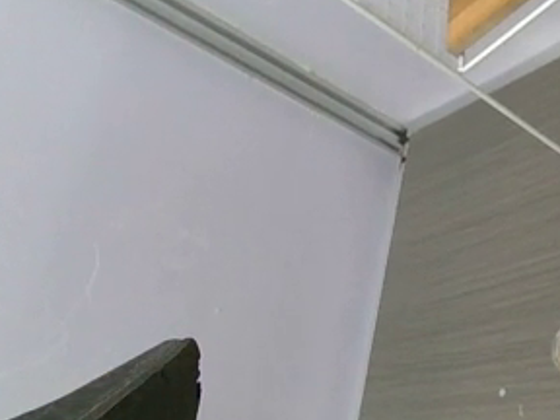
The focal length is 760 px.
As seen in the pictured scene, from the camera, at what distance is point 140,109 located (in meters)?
0.859

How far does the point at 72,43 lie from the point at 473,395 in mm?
539

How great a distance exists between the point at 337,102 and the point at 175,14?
0.216 m

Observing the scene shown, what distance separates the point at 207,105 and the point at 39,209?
223mm

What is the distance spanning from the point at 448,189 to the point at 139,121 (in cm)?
34.0

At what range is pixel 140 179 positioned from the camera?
2.750ft

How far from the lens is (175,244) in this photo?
838 millimetres

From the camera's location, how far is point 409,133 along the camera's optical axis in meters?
0.996

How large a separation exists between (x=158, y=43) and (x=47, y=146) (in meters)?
0.177

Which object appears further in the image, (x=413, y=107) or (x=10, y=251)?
(x=413, y=107)

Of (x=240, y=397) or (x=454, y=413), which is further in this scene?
(x=240, y=397)

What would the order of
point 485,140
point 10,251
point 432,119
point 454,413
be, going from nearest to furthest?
point 454,413, point 10,251, point 485,140, point 432,119

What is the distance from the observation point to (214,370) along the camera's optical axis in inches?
32.39

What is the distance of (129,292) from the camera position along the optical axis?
2.628 feet

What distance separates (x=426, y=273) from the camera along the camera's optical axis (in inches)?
31.70

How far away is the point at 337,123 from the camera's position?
985 mm

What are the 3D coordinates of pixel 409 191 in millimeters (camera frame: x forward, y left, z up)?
(903, -155, 22)

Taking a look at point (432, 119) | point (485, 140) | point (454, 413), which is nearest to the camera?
point (454, 413)

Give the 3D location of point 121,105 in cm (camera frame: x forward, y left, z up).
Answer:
(85.1, 16.2, 10.7)

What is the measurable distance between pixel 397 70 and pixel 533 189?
266 mm

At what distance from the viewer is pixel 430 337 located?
75.7 cm

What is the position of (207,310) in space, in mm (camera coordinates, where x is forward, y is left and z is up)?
(836, 76, -108)

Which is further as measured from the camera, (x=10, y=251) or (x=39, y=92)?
(x=39, y=92)
